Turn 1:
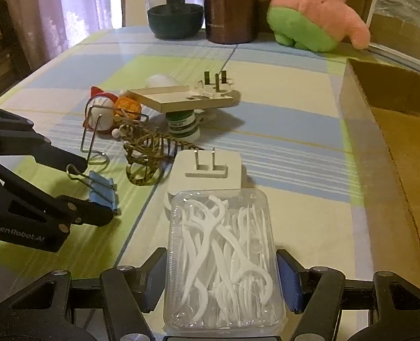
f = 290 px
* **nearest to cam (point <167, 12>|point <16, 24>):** point <167, 12>
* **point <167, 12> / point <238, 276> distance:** 602 millimetres
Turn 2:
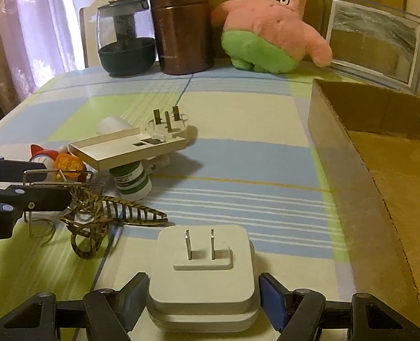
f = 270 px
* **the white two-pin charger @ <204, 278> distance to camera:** 122 millimetres
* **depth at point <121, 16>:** 475 millimetres
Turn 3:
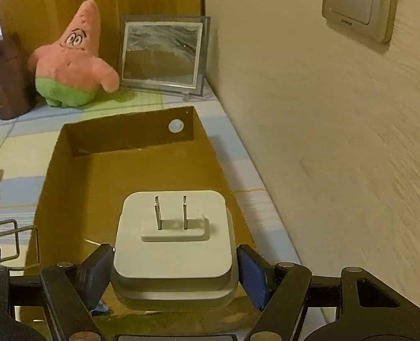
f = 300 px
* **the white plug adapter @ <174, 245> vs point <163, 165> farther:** point <163, 165>
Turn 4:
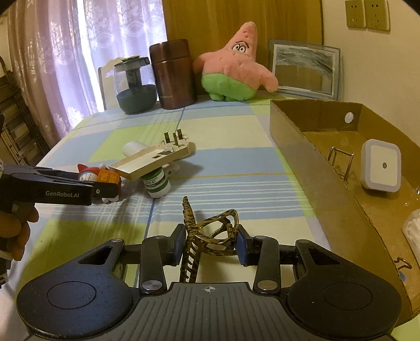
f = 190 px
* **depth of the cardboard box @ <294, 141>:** 223 millimetres
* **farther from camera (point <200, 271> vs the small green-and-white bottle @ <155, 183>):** the small green-and-white bottle @ <155, 183>
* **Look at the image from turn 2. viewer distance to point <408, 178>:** 245 millimetres
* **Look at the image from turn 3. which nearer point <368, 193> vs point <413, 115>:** point <413, 115>
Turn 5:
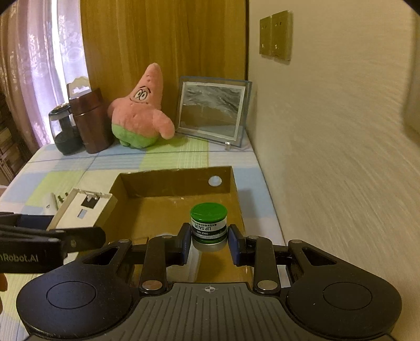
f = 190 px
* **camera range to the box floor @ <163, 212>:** 357 millimetres
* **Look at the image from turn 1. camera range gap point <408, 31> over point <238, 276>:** 335 millimetres
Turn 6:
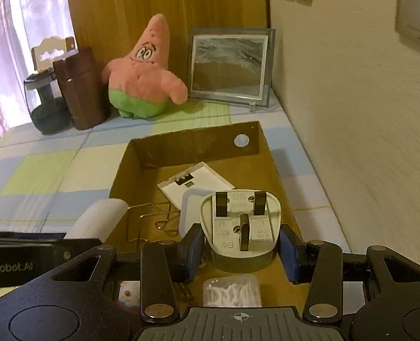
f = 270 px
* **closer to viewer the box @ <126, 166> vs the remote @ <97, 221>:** the remote
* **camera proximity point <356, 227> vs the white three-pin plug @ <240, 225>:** the white three-pin plug @ <240, 225>
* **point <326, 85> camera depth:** 339 millimetres
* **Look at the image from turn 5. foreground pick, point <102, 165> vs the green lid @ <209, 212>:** the green lid @ <209, 212>
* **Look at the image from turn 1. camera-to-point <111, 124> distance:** 319 millimetres
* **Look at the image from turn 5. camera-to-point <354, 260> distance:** 126 millimetres
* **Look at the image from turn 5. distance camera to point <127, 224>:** 335 millimetres
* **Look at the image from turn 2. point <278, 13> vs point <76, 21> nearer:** point <278, 13>
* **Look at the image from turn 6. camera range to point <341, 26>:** 256 millimetres
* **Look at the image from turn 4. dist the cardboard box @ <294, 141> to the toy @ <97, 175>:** 259 millimetres
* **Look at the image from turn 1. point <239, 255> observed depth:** 128 millimetres
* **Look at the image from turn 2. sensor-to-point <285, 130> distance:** 326 millimetres
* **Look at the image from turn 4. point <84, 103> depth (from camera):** 1355 millimetres
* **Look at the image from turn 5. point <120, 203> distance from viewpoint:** 344 millimetres
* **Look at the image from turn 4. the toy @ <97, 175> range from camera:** 235 millimetres
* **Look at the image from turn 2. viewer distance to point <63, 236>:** 212 millimetres
